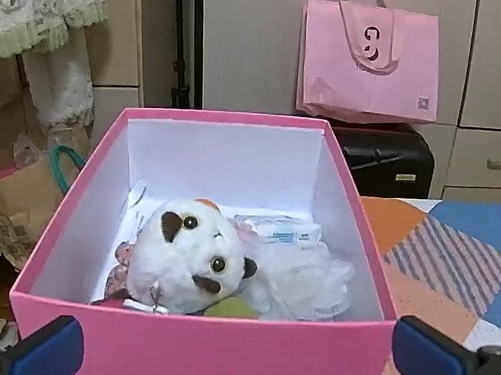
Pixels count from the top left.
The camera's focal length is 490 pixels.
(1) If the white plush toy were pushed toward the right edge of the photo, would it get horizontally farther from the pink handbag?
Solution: no
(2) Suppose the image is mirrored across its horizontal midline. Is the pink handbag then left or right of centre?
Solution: right
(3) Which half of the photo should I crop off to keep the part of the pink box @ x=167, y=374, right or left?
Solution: right
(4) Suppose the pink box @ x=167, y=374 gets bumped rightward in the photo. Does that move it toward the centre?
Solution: yes
